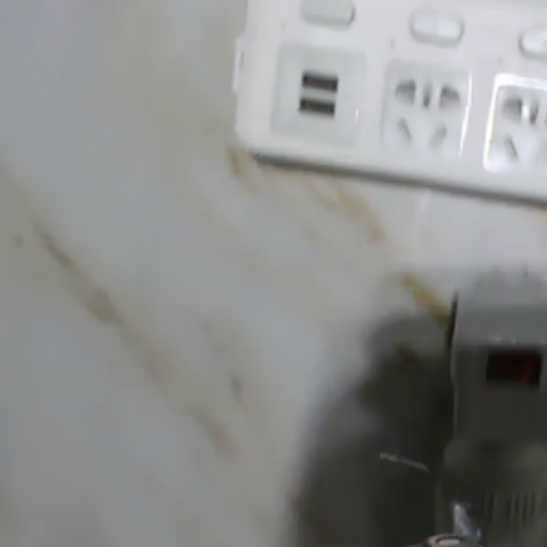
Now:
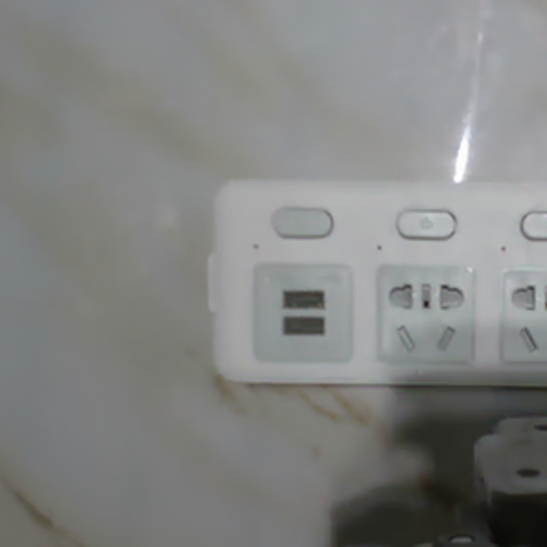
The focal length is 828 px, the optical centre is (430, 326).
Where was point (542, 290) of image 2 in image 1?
[528, 105]
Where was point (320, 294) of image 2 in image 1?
[335, 79]
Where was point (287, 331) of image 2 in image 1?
[302, 109]
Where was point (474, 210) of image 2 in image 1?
[481, 20]
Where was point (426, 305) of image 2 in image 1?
[426, 104]
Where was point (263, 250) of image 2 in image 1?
[289, 30]
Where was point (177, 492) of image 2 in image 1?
[185, 250]
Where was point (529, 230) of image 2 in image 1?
[526, 46]
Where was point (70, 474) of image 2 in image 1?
[92, 220]
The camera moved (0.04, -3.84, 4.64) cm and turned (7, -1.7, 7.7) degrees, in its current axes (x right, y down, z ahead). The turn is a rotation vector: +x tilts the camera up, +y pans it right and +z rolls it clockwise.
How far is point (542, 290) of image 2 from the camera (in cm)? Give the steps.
In image 1: (528, 105)
Lens distortion: small
Without the rotation = (528, 105) rotated by (-7, 1.7, -7.7) degrees = (527, 197)
Parallax in y = 197 - 290 = -93 px
Pixels from centre = 197 - 326 = -129 px
Depth = (focal length · move down - pixels from centre · move ahead) / parallax = (828 · (-3.84) - (-129) · 4.64) / (-93) = (-3179.52 - (-598.56)) / (-93) = -2580.96 / (-93) = 27.8 cm
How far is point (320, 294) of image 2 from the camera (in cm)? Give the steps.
In image 1: (335, 79)
Lens distortion: small
Without the rotation = (335, 79) rotated by (-7, 1.7, -7.7) degrees = (337, 199)
Parallax in y = 199 - 294 = -95 px
Pixels from centre = 199 - 326 = -127 px
Depth = (focal length · move down - pixels from centre · move ahead) / parallax = (828 · (-3.84) - (-127) · 4.64) / (-95) = (-3179.52 - (-589.28)) / (-95) = -2590.24 / (-95) = 27.3 cm
